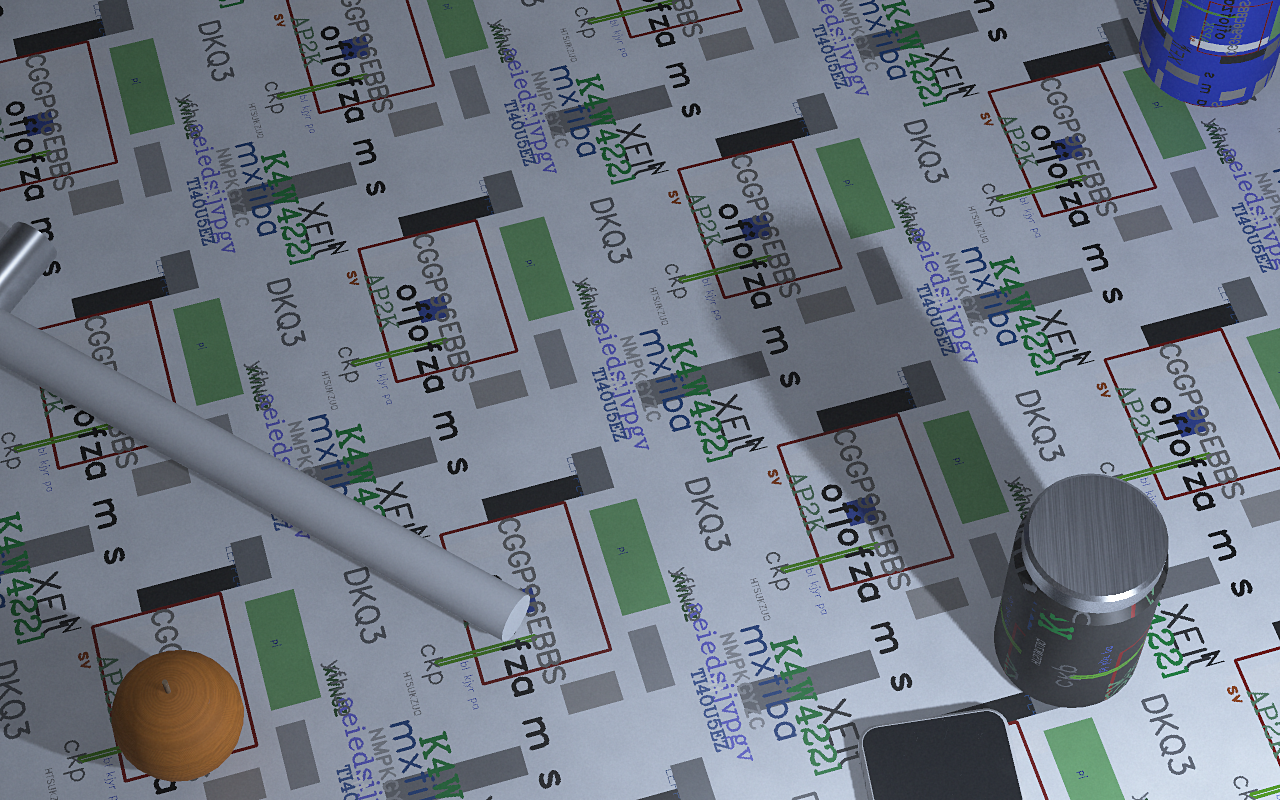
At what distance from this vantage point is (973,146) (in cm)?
146.9

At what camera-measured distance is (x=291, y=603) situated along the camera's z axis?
1344 mm

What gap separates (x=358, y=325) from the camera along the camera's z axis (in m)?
1.42

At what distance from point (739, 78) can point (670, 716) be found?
0.37 meters

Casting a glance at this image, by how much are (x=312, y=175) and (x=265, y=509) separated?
0.20 metres

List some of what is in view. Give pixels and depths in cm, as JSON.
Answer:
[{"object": "jar", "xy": [1081, 590], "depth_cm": 121.4}]

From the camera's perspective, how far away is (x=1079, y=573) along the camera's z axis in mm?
1218

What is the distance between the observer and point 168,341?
141.7 centimetres

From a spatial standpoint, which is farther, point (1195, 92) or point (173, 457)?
point (1195, 92)

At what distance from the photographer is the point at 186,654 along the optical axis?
1.28 metres

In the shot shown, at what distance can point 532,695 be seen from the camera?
1.32 metres

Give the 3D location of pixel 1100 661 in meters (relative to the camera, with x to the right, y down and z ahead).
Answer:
(0.207, 0.117, 1.262)

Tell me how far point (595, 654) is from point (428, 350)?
188mm

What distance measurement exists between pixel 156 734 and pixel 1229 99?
2.106 ft

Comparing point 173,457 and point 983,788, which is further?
point 173,457

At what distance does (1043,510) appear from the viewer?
4.046 ft

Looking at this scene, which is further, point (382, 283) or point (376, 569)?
point (382, 283)

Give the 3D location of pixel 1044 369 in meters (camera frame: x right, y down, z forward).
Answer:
(0.202, -0.015, 1.402)
